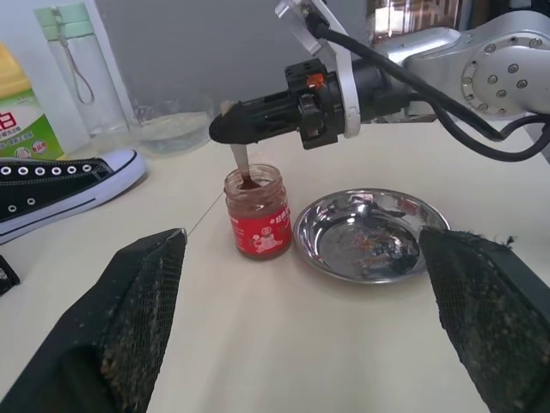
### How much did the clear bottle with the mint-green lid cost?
Can't tell from the photo

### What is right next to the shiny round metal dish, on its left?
A glass jar with a red label

### What's the range from the camera to the spoon near x=241, y=161?
30.3 cm

### quick check: the jam near x=258, y=212 or the surface at x=123, y=296 closer to cam?
The surface at x=123, y=296

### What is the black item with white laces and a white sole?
A shoe

### How much distance lies between the spoon near x=241, y=161 and the surface at x=393, y=271, point to point?
16.2 cm

